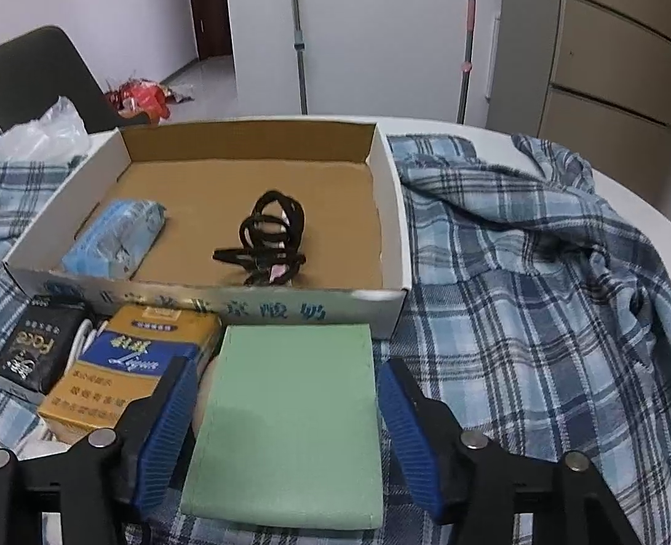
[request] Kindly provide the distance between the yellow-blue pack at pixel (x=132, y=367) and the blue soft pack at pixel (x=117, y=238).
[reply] 10.7 cm
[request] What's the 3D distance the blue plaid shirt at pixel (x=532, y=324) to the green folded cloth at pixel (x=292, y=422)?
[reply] 16.0 cm
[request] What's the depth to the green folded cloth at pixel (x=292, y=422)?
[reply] 13.5 cm
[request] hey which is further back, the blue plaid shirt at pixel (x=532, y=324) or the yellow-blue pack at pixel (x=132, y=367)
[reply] The blue plaid shirt
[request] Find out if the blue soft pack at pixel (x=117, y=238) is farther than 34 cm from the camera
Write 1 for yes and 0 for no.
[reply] 0
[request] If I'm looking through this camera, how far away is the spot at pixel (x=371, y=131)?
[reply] 30.0 cm
